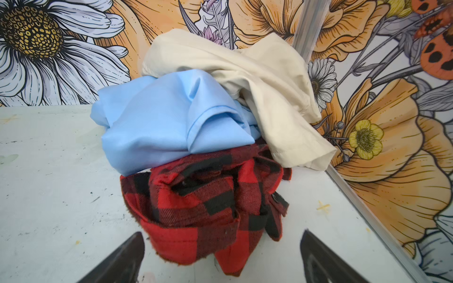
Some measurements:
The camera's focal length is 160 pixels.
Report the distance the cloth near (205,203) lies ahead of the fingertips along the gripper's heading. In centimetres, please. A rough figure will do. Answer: about 3 centimetres
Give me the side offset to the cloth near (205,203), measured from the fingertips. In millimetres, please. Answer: left: 12 millimetres
